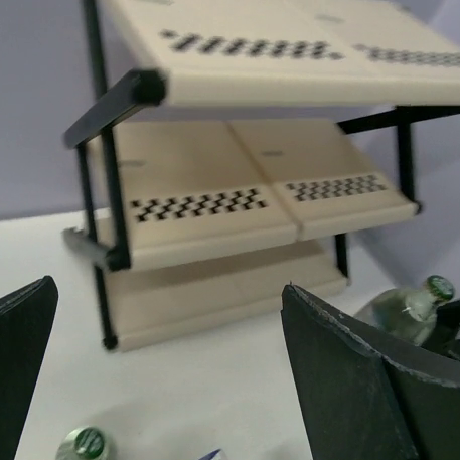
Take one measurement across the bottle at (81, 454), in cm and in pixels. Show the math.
Actual span: about 5.8 cm
Edges: (56, 454), (116, 454)
Span in pixels = 116 - 56 = 60 px
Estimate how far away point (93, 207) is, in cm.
54.9
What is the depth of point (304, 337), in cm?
12.1
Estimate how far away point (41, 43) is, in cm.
51.4
